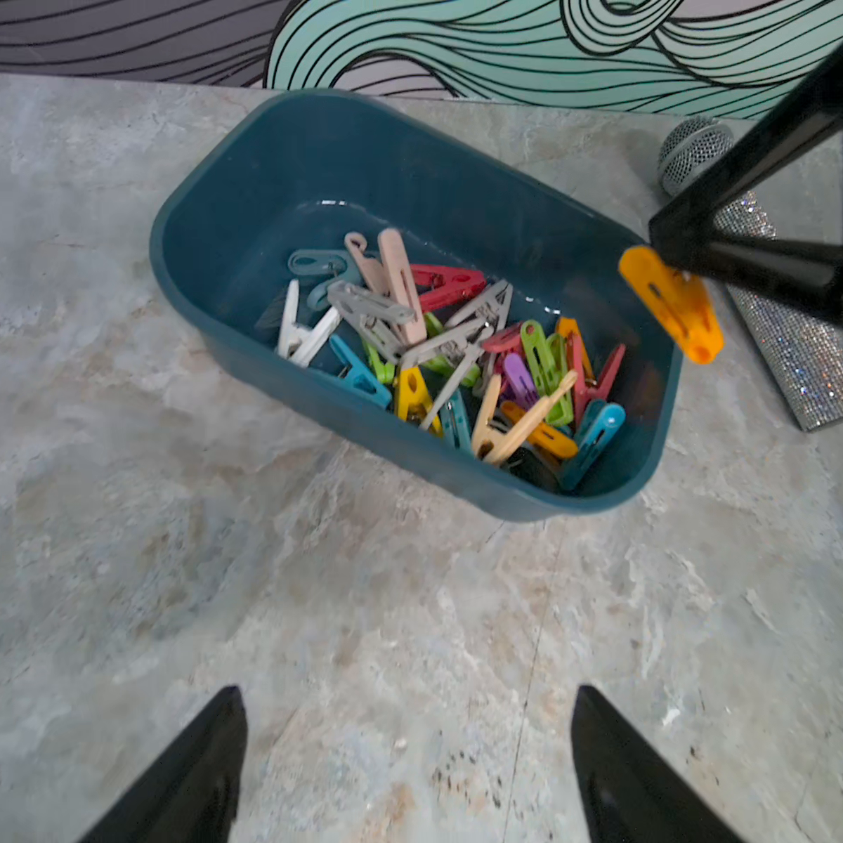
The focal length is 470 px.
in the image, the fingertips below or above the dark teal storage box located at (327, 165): Below
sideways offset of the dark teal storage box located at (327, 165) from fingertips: 49 millimeters left
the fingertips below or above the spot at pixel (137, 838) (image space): Above
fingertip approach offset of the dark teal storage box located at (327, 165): 257 millimeters
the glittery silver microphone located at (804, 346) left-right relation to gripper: Right
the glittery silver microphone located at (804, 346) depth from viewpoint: 297 millimeters
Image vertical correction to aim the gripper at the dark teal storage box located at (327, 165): Up
